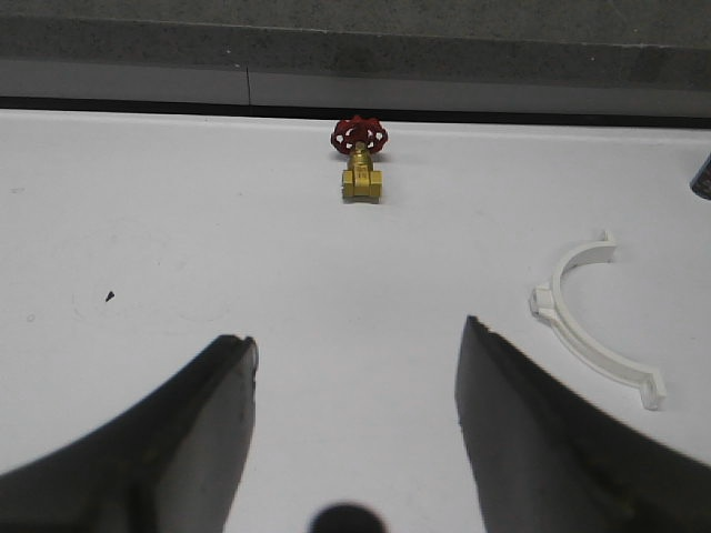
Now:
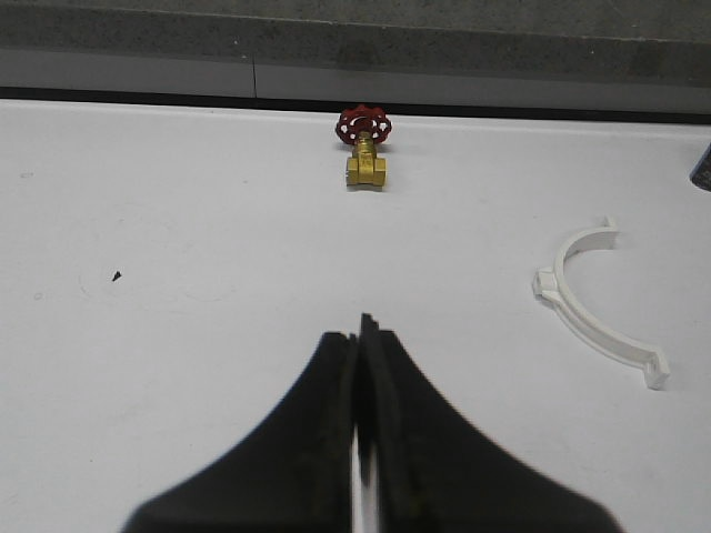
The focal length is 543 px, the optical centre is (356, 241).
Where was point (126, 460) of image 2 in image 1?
hidden
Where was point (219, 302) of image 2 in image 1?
[213, 323]
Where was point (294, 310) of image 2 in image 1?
[289, 330]
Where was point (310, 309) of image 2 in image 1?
[304, 329]
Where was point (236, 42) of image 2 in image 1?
[229, 51]
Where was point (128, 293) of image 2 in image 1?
[121, 314]
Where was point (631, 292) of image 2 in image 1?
[629, 308]
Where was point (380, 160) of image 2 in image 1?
[376, 172]
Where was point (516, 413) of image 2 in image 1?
hidden
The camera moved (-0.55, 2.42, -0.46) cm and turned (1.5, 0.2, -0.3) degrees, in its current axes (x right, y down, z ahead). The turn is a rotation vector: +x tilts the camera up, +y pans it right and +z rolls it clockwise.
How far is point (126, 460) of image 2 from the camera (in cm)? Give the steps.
In image 1: hidden, so can't triangulate
Estimated depth ≈ 30.8 cm
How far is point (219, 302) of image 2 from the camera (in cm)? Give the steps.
In image 1: (213, 323)
Lens distortion: small
With the camera's turn undone = (213, 323) rotated by (-1.5, -0.2, 0.3) degrees = (210, 337)
Shift in y = 337 − 302 = 35 px
Pixels from centre = 337 − 241 = 96 px
Depth = (focal length × move down − pixels from centre × move ahead) / shift = (543 × 2.42 − 96 × (-0.46)) / 35 = (1314.06 − (-44.16)) / 35 = 1358.22 / 35 = 38.8 cm
